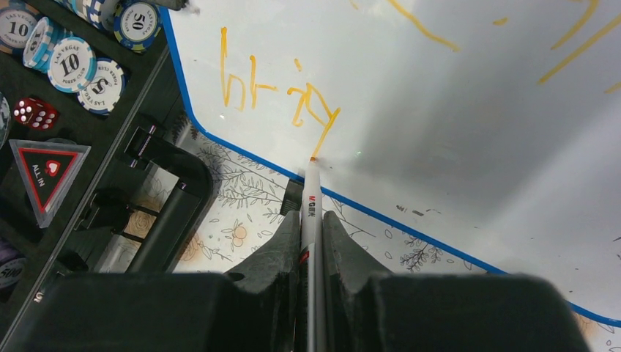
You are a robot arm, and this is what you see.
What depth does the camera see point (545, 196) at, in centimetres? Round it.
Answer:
Maybe 13 centimetres.
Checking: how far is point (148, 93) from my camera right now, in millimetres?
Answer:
It's about 214 millimetres away.
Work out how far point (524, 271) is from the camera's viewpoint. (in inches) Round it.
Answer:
7 inches, roughly.
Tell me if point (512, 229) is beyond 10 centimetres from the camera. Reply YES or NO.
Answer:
YES
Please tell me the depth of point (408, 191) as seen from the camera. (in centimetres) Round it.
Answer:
About 17 centimetres.
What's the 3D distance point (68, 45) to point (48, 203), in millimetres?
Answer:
About 114 millimetres.
